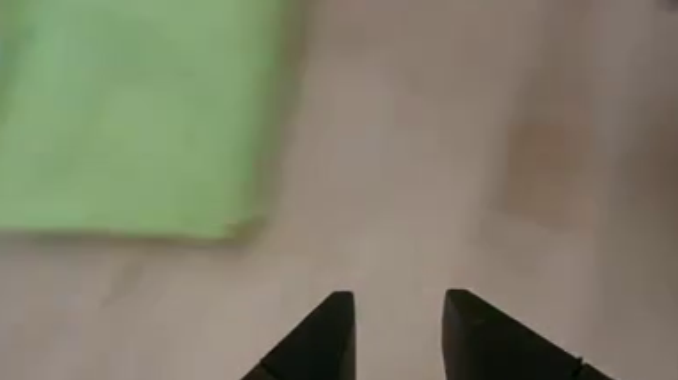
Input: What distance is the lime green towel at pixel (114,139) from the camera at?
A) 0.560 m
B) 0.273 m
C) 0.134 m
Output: B) 0.273 m
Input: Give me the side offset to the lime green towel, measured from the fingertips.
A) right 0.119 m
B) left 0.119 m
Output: B) left 0.119 m
